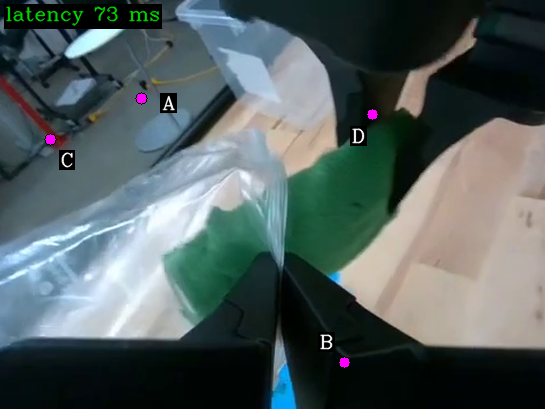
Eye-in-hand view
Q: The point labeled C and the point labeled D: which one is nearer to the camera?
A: the point labeled D
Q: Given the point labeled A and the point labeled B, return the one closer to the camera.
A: the point labeled B
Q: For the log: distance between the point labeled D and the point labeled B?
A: 0.4 ft
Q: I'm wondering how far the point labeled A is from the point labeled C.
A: 2.6 ft
